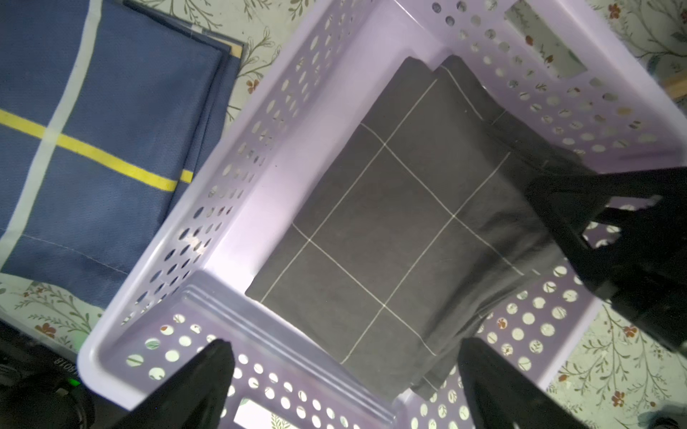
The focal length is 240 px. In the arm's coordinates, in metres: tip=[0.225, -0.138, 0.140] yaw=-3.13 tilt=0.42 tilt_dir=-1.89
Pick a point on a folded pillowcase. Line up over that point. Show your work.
Folded pillowcase: pixel (390, 223)
Spot straight below the gripper: (322, 262)
Gap right in the picture ≈ 0.062 m
Gap up in the picture ≈ 0.032 m
Picture right, in the arm's axes = (cos(yaw), sin(yaw)) = (cos(-3.13), sin(-3.13)) = (-1.000, -0.012)
Picture up, in the arm's axes = (-sin(yaw), cos(yaw)) = (0.012, -1.000)
Move = gap right × picture right + gap up × picture up = 0.062 × (-1.000, -0.012) + 0.032 × (0.012, -1.000) = (-0.062, -0.033) m
Target = tip + move = (0.225, -0.138) + (-0.062, -0.033) = (0.163, -0.171) m
Length of the move = √((-0.062)² + (-0.033)²) = 0.070 m
Lined up already (within 0.02 m)? 0.070 ≥ 0.02, so no
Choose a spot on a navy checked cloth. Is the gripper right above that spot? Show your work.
Navy checked cloth: pixel (93, 129)
Spot straight below the gripper: (322, 262)
Gap right in the picture ≈ -0.178 m
Gap up in the picture ≈ 0.106 m
Picture right, in the arm's axes = (cos(yaw), sin(yaw)) = (cos(-3.13), sin(-3.13)) = (-1.000, -0.012)
Picture up, in the arm's axes = (-sin(yaw), cos(yaw)) = (0.012, -1.000)
Move = gap right × picture right + gap up × picture up = -0.178 × (-1.000, -0.012) + 0.106 × (0.012, -1.000) = (0.179, -0.104) m
Target = tip + move = (0.225, -0.138) + (0.179, -0.104) = (0.404, -0.242) m
Length of the move = √(0.179² + (-0.104)²) = 0.207 m
Lined up (within 0.02 m)? 0.207 ≥ 0.02, so no
